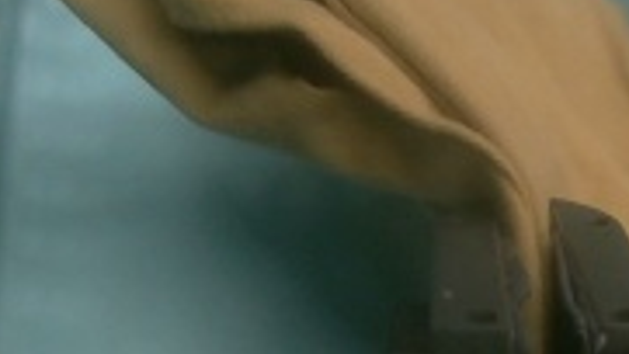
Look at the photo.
Find the distance between the tan garment at (408,98) and the camera. Report lengths in cm. Answer: Roughly 10.2 centimetres from the viewpoint.
What's the spatial distance between pixel (203,26) and the tan garment at (408,98), in cm? Answer: 3.0 centimetres
Identify the one closer to the camera: pixel (568,12) or pixel (523,140). Answer: It's pixel (523,140).
please estimate depth for pixel (390,12)
Report lengths in cm. Answer: Its depth is about 10.7 centimetres.
